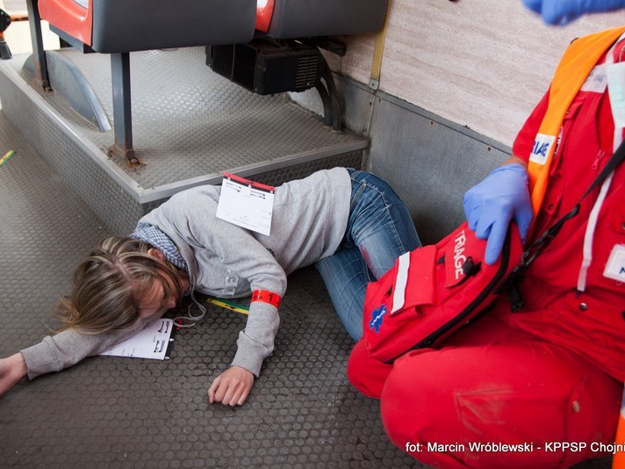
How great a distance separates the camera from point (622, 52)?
1.01m

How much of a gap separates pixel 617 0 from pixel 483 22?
1021 millimetres

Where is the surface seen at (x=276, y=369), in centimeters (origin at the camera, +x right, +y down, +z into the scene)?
(-10, 37, 149)

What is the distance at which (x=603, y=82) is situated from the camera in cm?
102

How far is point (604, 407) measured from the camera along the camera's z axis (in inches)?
39.9

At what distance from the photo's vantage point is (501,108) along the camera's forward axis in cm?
176

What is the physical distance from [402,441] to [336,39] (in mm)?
1676

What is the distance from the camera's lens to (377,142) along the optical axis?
7.33 feet

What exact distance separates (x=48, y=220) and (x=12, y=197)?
0.24 m

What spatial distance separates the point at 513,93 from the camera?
67.3 inches

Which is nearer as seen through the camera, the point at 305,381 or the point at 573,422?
the point at 573,422

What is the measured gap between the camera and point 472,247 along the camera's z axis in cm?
116

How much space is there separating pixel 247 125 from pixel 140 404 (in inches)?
50.0

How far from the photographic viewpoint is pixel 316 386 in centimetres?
145

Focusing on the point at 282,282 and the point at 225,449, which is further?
the point at 282,282

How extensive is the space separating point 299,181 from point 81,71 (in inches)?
46.1

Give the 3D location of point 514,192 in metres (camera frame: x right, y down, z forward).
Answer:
(0.40, -0.08, 1.09)

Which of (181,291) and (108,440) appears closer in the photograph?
(108,440)

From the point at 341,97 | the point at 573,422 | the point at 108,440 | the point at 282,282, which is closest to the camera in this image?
the point at 573,422

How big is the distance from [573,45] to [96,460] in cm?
138

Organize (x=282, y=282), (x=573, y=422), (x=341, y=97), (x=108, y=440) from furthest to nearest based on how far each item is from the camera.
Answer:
(x=341, y=97) → (x=282, y=282) → (x=108, y=440) → (x=573, y=422)

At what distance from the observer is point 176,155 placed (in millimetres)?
1938

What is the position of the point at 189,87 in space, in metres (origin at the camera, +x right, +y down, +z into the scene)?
(-0.54, -0.65, 2.38)
